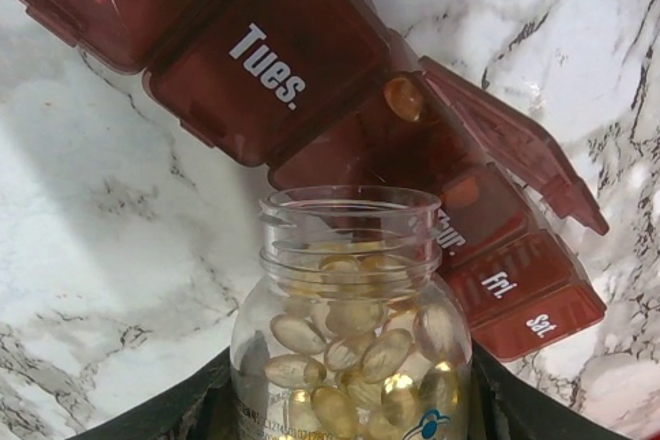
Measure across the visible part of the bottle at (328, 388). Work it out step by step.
True size ≈ 4.4 cm
Opposite edges: (234, 388), (467, 388)
Apparent size = 467 - 234 = 233 px
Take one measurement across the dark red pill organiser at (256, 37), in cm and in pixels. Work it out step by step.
True size ≈ 3.7 cm
Opposite edges: (256, 165), (372, 7)
Apparent size = √((372 - 256)² + (165 - 7)²) = 196 px
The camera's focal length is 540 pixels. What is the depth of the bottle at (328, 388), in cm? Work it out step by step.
Depth = focal length · true size / apparent size = 540 · 4.4 / 233 = 10.2 cm
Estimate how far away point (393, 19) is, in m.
0.113
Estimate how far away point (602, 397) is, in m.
0.273
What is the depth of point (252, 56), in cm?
9.1
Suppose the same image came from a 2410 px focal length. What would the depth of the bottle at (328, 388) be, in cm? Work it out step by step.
Depth = focal length · true size / apparent size = 2410 · 4.4 / 233 = 45.5 cm
